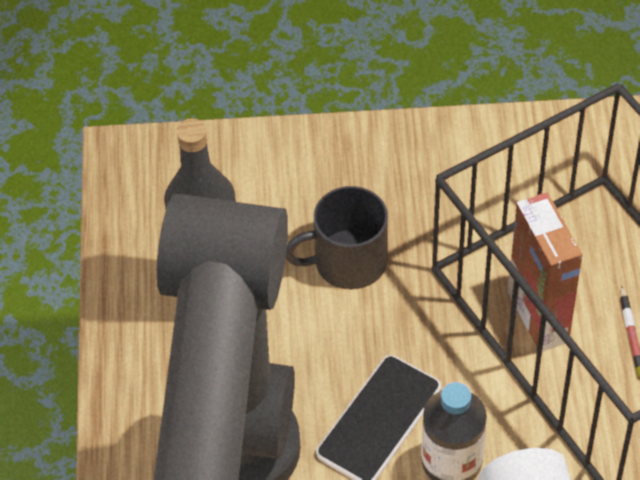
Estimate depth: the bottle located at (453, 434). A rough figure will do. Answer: 2.0 meters
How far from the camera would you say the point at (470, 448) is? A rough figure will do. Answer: 2.0 meters
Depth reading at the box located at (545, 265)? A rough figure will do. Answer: 2.1 meters
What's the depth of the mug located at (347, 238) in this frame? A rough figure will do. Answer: 2.3 meters
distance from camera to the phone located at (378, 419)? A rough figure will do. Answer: 2.1 meters
